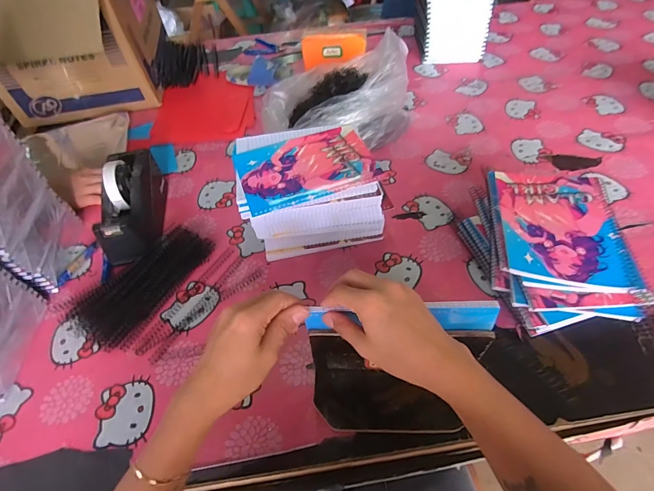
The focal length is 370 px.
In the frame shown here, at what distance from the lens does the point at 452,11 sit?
91.7 cm

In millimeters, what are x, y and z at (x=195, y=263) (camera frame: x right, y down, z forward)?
(-221, 30, 615)

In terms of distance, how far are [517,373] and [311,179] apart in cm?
37.5

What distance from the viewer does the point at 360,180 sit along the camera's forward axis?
0.52 meters

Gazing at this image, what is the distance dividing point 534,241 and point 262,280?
1.311ft

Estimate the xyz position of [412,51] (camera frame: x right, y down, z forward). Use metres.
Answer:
(0.257, -0.581, 1.096)

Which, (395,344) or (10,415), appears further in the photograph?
(10,415)

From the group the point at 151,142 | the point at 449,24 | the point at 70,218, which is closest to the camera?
the point at 70,218

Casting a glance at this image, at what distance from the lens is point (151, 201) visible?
653 millimetres

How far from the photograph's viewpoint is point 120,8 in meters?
0.83

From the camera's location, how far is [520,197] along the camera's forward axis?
0.55 m

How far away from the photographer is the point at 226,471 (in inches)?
16.91

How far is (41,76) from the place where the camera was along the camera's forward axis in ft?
2.82

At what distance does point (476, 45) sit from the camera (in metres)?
0.97

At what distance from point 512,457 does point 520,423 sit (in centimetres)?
2.8

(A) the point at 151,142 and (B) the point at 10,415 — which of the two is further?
(A) the point at 151,142

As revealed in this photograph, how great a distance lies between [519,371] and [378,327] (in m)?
0.27

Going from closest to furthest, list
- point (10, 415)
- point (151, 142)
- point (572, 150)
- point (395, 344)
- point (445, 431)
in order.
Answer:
point (395, 344) < point (445, 431) < point (10, 415) < point (572, 150) < point (151, 142)

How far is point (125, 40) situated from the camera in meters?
0.84

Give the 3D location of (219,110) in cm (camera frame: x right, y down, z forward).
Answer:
(-27.0, -34.0, 91.9)

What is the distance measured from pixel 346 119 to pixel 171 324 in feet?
1.53

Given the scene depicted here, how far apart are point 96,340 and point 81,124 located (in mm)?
727

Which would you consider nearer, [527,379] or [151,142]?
[527,379]
